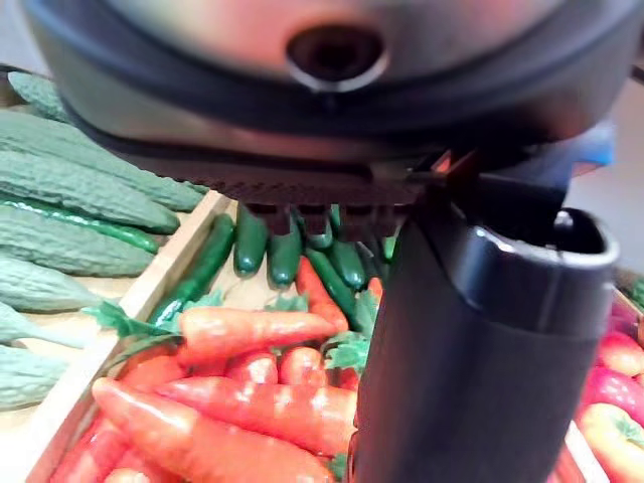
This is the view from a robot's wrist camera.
Q1. Could you tell me how far apart the spot at (214, 159) and the carrots at (243, 404) really are?
A1. 0.201 meters

Q2. What depth would a depth sensor at the camera report for the spot at (292, 370)?
A2. 0.257 meters

Q3. Could you estimate how far the spot at (62, 217) is from the camera?
A3. 0.291 meters

Q4. Estimate the camera's range to the spot at (271, 268).
A4. 0.366 meters

Q5. What's the range from the camera to the spot at (235, 244)?
A5. 0.375 meters

Q6. In the actual world, the spot at (425, 221) is how far from the spot at (206, 246)?
A6. 0.334 meters

